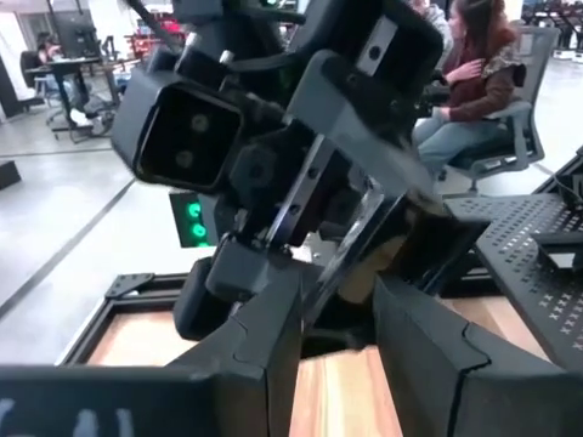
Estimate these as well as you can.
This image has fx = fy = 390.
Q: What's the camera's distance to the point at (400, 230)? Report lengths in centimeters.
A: ~11.7 cm
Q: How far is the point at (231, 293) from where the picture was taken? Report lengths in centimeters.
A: ~18.3 cm
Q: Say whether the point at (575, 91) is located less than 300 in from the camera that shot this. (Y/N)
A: Y
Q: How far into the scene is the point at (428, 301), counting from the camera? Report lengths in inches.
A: ~3.3 in
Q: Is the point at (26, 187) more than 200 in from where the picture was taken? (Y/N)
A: N
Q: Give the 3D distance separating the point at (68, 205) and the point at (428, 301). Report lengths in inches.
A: ~148.7 in
